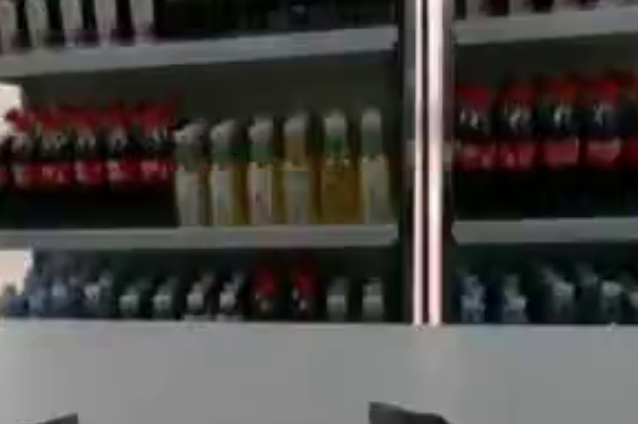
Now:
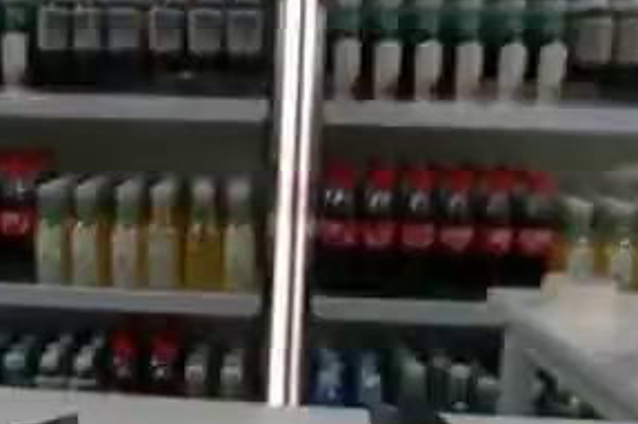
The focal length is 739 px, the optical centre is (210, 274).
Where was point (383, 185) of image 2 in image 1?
[522, 102]
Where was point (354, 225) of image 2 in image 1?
[492, 146]
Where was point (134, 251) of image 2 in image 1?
[269, 190]
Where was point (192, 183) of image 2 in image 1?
[323, 117]
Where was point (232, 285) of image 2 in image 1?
[369, 216]
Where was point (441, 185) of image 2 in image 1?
[586, 96]
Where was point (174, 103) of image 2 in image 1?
[301, 38]
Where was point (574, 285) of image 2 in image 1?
out of view
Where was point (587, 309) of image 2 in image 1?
out of view
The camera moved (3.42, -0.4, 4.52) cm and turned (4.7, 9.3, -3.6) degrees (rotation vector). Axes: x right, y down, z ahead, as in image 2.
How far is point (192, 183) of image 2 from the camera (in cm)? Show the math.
In image 1: (323, 117)
Lens distortion: small
With the camera's turn undone = (323, 117) rotated by (-4.7, -9.3, 3.6) degrees = (209, 184)
Shift in x = 209 - 192 = 17 px
Pixels from centre = 209 - 210 = -1 px
Depth = (focal length · move right - pixels from centre · move ahead) / shift = (739 · 3.42 - (-1) · 4.52) / 17 = (2527.38 - (-4.52)) / 17 = 2531.9 / 17 = 148.9 cm
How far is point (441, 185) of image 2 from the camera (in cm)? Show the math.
In image 1: (586, 96)
Lens distortion: small
With the camera's turn undone = (586, 96) rotated by (-4.7, -9.3, 3.6) degrees = (449, 187)
Shift in x = 449 - 441 = 8 px, too small to triangulate
Depth by eye ≈ 137.8 cm
